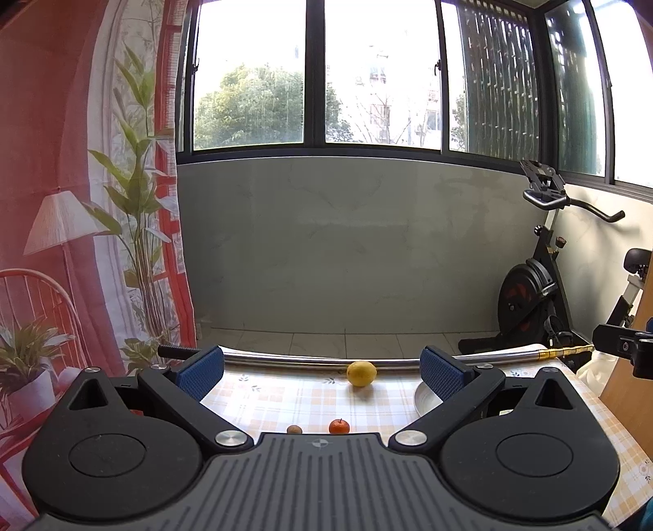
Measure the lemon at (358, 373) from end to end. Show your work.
Physical size ≈ 6.1 cm
Edges: (346, 373), (376, 373)
Size in pixels = 376 − 346 = 30 px
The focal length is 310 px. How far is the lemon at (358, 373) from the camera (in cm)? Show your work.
Depth = focal length × physical size ÷ size in pixels = 310 × 6.1 ÷ 30 = 63.0 cm
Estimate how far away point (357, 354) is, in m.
1.558
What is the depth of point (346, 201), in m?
1.504
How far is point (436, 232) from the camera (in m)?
1.529
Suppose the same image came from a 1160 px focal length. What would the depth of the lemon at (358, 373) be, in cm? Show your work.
Depth = focal length × physical size ÷ size in pixels = 1160 × 6.1 ÷ 30 = 235.9 cm
